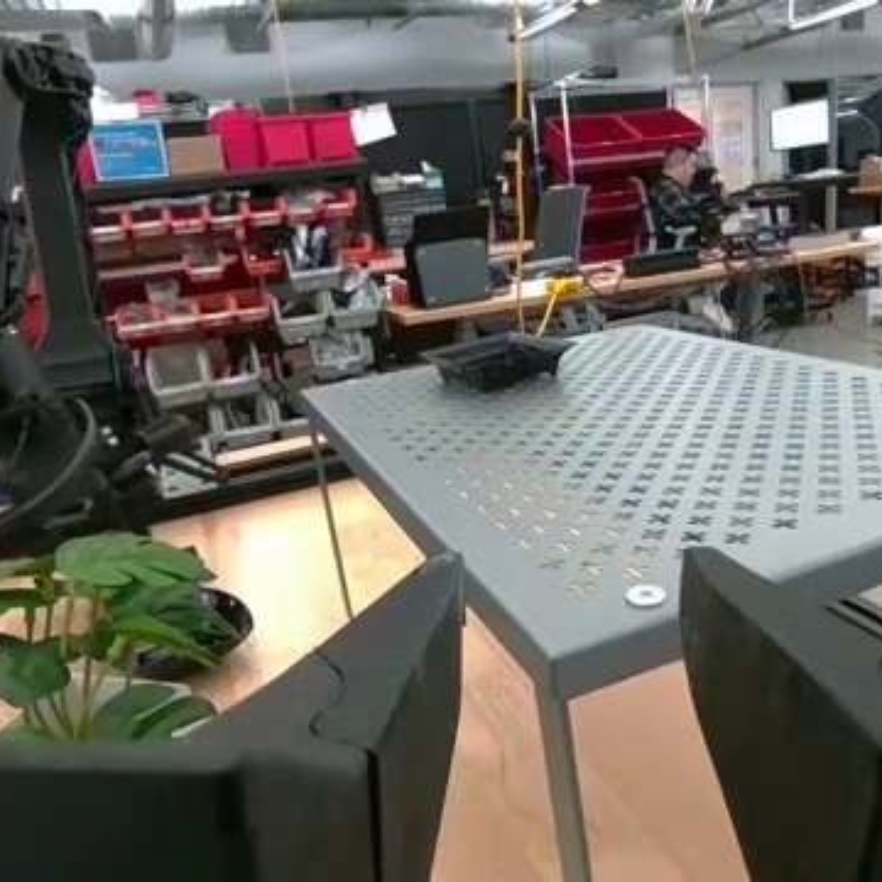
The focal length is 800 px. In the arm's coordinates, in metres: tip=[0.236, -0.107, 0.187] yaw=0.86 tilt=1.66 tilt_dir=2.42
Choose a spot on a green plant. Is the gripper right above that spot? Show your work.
Green plant: at (106, 601)
Where the gripper would land: (589, 841)
Gap right in the image ≈ -0.167 m
Gap up in the image ≈ 0.179 m
Image right, in the arm's axes = (cos(yaw), sin(yaw)) = (cos(0.86), sin(0.86)) = (0.652, 0.758)
Image up, in the arm's axes = (-sin(yaw), cos(yaw)) = (-0.758, 0.652)
Move = gap right · image right + gap up · image up = -0.167 · (0.652, 0.758) + 0.179 · (-0.758, 0.652) = (-0.245, -0.010) m
Target = tip + move = (0.236, -0.107) + (-0.245, -0.010) = (-0.009, -0.117) m
Distance to move = √((-0.245)² + (-0.010)²) = 0.245 m
Lined up (within 0.02 m)? 0.245 ≥ 0.02, so no
